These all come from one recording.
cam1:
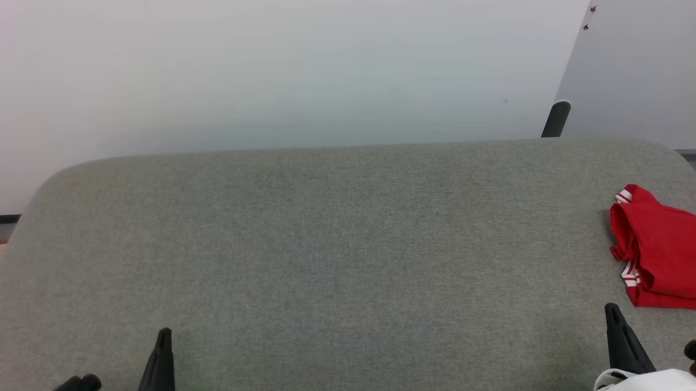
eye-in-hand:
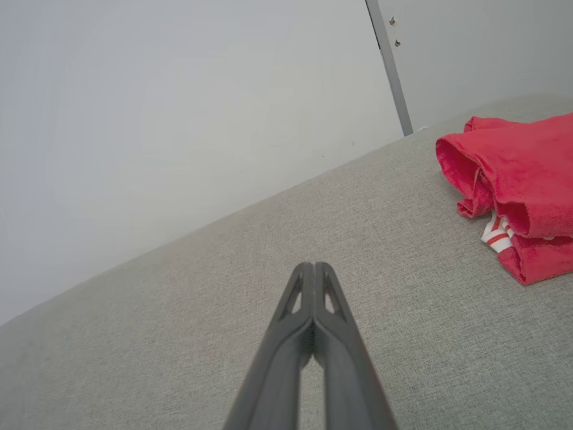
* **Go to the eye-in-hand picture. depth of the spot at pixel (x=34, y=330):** 46.0 cm
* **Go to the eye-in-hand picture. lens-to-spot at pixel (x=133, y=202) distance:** 65.6 cm
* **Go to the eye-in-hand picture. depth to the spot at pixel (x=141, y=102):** 59.9 cm
